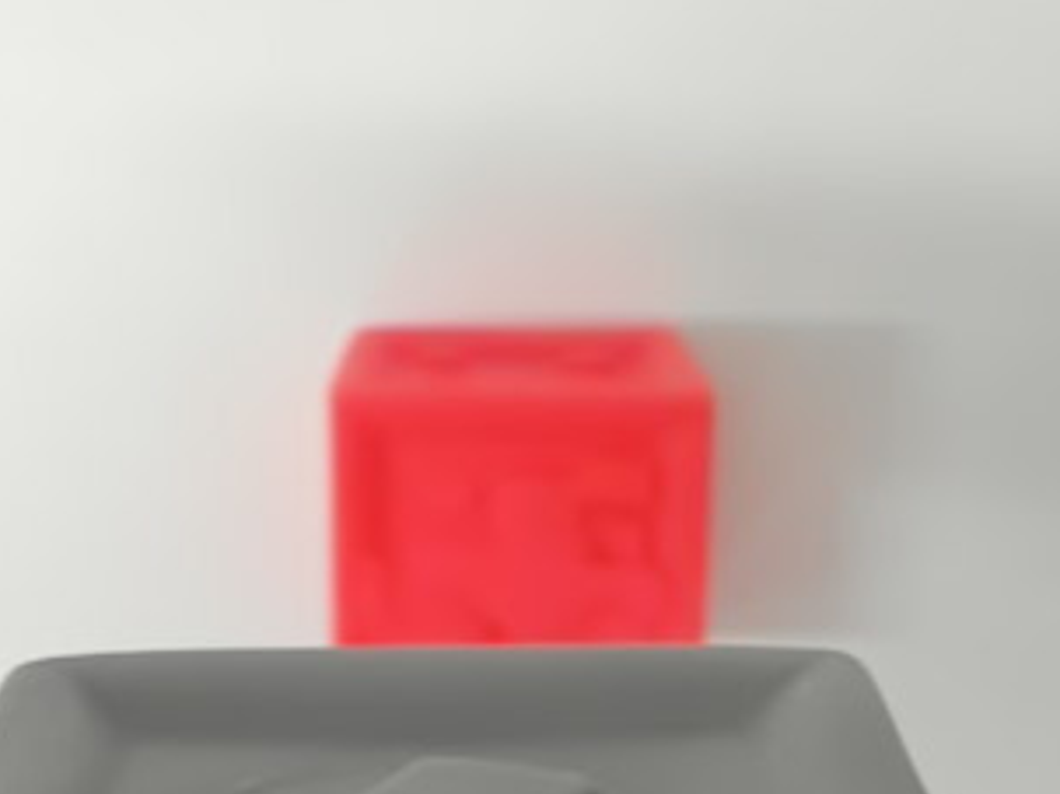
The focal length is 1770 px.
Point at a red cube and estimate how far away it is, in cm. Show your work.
Position in the image: (519, 466)
Opposite edges: (337, 484), (708, 484)
Size in the image = 708 - 337 = 371 px
True size ≈ 5.2 cm
Distance from the camera = focal length × true size / size in the image = 1770 × 5.2 / 371 = 24.8 cm
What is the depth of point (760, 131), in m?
0.284
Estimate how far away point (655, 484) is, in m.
0.248
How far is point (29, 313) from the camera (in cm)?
29.3
